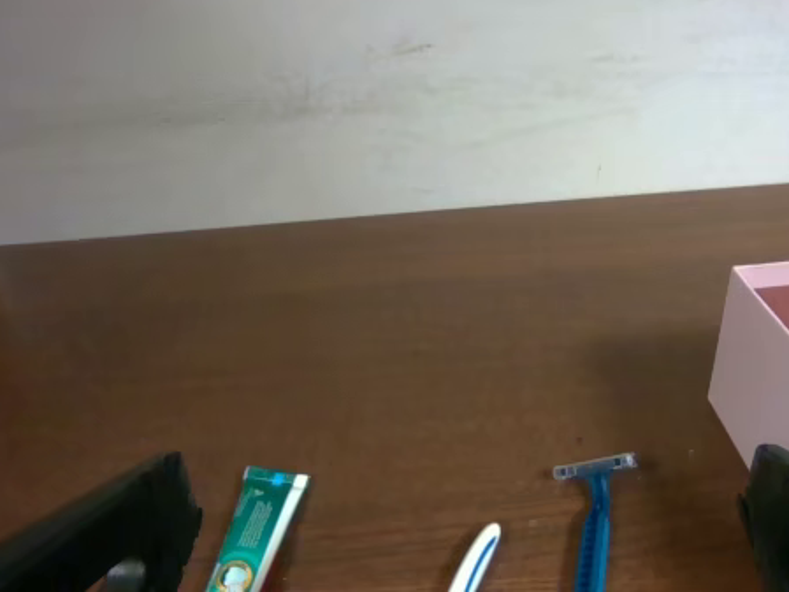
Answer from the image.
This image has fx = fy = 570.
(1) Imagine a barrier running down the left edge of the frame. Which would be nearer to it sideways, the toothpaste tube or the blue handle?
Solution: the toothpaste tube
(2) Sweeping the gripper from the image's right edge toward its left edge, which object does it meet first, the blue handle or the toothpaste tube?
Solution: the blue handle
